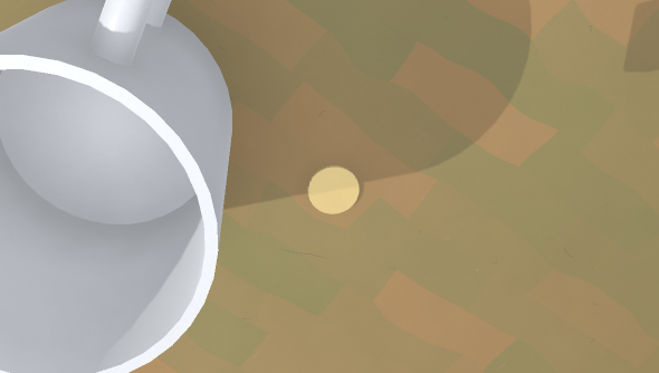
In this image, is the coin at column 333, row 189 over 450 millimetres away from the camera?
[A] Yes
[B] No
-> [B] No
how far apart the mug at column 51, row 187 and the coin at column 333, row 189
[A] 101 millimetres
[B] 52 millimetres
-> [A] 101 millimetres
nearer the camera? the mug at column 51, row 187 or the spot at pixel column 259, row 359
[A] the spot at pixel column 259, row 359
[B] the mug at column 51, row 187
-> [B] the mug at column 51, row 187
Guess how far the spot at pixel column 364, row 177 is from the lens.
[A] 254 millimetres
[B] 171 millimetres
-> [A] 254 millimetres
Can you measure the spot at pixel column 296, row 222 to the spot at pixel column 645, row 370?
[A] 163 millimetres
[B] 98 millimetres
-> [A] 163 millimetres
Which is at a greater distance from the camera, the spot at pixel column 430, row 131 or the spot at pixel column 645, row 370?
[A] the spot at pixel column 645, row 370
[B] the spot at pixel column 430, row 131
-> [A] the spot at pixel column 645, row 370
camera to the spot at pixel column 478, row 269 distance pls
[A] 274 millimetres
[B] 593 millimetres
[C] 126 millimetres
-> [A] 274 millimetres
I'd like the distance from the camera to the spot at pixel column 296, row 222.
[A] 259 millimetres
[B] 123 millimetres
-> [A] 259 millimetres
